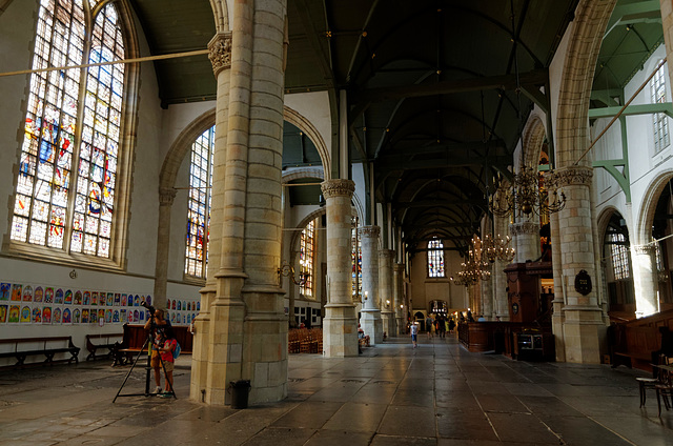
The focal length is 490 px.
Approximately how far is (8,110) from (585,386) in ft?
47.5

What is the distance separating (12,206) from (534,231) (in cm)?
1932

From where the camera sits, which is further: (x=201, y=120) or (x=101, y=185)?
(x=201, y=120)

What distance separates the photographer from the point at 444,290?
5903 cm

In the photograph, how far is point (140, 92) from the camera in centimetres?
1820

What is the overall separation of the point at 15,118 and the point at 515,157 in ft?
61.6

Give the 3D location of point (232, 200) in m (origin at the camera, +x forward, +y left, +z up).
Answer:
(7.51, 1.60, 0.35)

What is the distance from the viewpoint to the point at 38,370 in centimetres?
1174

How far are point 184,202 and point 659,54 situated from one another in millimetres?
19695

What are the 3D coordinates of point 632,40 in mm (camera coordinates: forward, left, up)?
(18406, -11174, 6887)

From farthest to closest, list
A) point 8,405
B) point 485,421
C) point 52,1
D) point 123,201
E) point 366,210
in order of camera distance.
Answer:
point 366,210
point 123,201
point 52,1
point 8,405
point 485,421

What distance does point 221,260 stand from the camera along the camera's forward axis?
7496mm

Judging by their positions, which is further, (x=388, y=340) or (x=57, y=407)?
(x=388, y=340)

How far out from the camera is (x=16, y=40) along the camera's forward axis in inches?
497

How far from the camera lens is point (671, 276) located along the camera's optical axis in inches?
990

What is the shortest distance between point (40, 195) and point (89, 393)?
782cm

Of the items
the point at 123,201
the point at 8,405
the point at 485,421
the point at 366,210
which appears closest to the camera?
the point at 485,421

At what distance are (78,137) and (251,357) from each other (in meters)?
11.3

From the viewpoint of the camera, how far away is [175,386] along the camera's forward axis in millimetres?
8906

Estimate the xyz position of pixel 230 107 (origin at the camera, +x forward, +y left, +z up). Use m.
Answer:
(7.81, 1.69, 1.84)

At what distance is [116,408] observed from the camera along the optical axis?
21.8 feet

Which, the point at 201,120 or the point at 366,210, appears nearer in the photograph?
the point at 201,120

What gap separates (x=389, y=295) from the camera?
29.1 m
